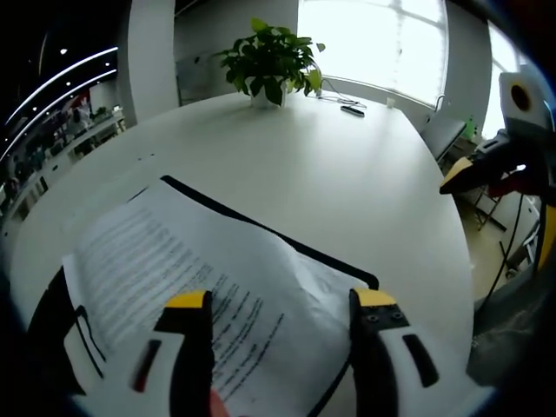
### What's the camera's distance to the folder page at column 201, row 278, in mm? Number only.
126

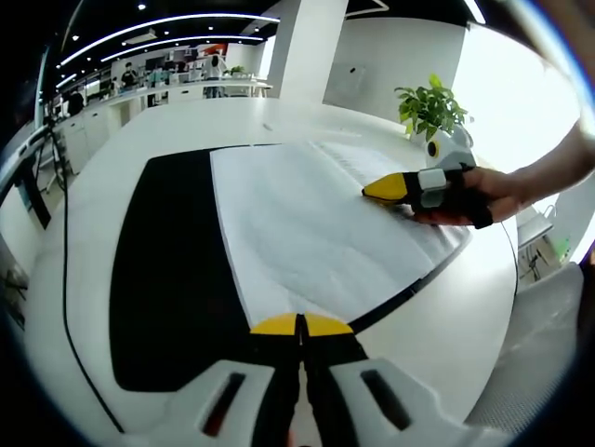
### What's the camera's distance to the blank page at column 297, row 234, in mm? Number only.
181

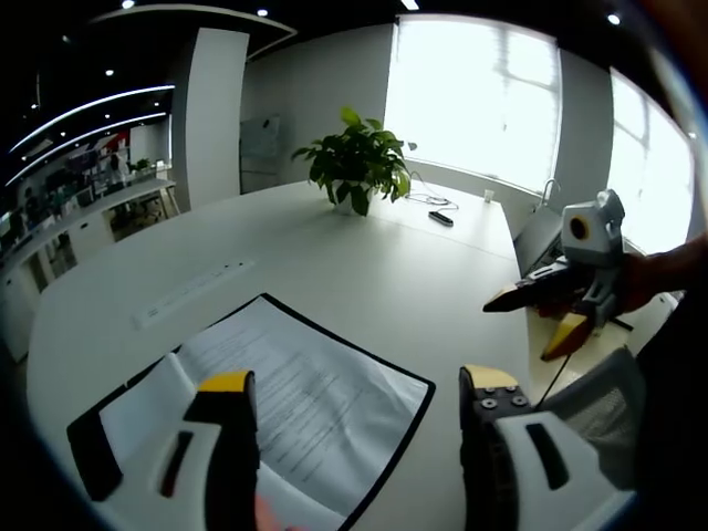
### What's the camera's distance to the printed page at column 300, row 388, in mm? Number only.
238

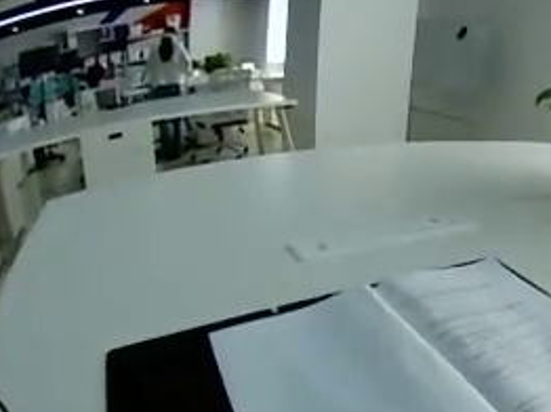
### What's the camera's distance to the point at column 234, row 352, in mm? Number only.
402

